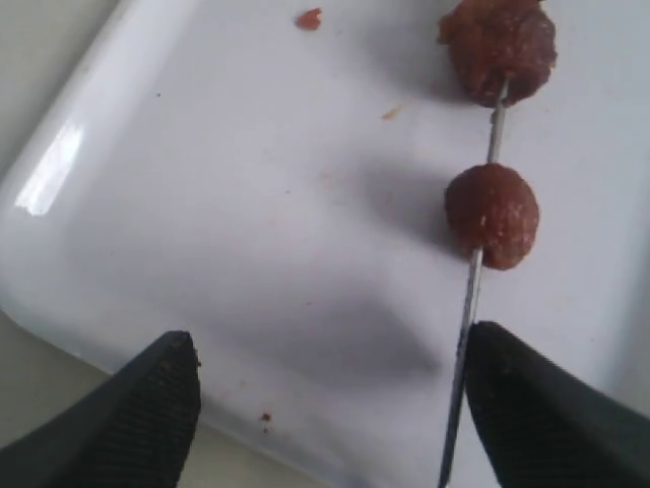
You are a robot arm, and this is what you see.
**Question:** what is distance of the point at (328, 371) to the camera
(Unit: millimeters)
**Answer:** 136 millimeters.

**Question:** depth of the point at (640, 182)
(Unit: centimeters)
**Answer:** 14.5 centimeters.

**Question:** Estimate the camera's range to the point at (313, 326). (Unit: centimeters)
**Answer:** 14.0 centimeters.

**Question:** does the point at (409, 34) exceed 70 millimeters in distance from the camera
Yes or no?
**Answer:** Yes.

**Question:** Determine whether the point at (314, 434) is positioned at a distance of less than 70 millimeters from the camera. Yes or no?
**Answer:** No.

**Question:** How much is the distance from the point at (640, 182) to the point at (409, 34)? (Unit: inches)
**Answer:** 3.2 inches.

